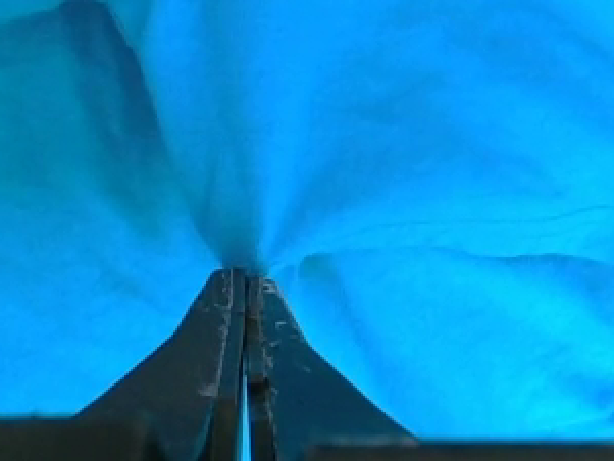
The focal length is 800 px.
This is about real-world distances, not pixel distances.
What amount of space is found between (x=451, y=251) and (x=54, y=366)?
106 mm

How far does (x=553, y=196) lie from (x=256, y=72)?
9.1cm

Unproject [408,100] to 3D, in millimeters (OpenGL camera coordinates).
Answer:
(22, 28, -173)

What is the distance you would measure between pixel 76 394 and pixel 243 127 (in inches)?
3.13

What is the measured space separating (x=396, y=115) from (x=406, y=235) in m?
0.03

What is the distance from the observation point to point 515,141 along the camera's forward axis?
190 millimetres

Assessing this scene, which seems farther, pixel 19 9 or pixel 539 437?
pixel 539 437

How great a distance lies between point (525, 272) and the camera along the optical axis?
233 millimetres

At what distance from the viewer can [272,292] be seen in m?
0.13

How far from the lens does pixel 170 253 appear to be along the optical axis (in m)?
0.18

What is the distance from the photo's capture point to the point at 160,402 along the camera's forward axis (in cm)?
8.5

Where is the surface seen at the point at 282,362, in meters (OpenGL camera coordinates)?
(-0.003, -0.016, -0.099)

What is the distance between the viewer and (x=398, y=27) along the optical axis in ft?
0.55

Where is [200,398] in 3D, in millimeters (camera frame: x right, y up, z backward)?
(-12, -18, -87)

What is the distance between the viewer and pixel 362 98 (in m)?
0.17

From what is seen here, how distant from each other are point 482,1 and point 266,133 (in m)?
0.06

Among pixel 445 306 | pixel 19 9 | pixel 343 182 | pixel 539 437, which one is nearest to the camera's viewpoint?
pixel 19 9

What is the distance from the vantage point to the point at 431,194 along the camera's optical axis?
0.592 ft

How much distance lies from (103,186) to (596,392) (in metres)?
0.19

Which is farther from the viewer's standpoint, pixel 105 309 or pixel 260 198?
pixel 105 309

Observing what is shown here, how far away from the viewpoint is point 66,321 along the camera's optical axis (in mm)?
175

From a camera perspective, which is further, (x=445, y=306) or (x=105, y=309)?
(x=445, y=306)

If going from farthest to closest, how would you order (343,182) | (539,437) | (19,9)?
(539,437) → (343,182) → (19,9)
